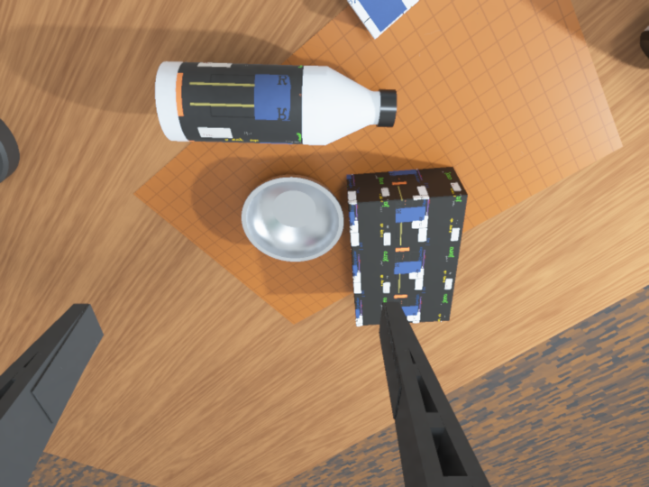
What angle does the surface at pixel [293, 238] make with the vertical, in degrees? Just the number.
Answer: 60
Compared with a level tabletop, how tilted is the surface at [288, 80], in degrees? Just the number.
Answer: 55
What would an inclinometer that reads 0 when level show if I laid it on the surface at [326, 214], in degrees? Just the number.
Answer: 31
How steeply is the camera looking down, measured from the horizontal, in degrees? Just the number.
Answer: 52
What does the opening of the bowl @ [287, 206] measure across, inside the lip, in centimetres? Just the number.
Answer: 9
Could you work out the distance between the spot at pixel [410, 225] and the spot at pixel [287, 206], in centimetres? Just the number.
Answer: 13
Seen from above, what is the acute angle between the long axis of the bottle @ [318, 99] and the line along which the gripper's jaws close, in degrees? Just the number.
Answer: 1
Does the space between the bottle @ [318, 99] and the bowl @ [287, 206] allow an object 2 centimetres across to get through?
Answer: Yes
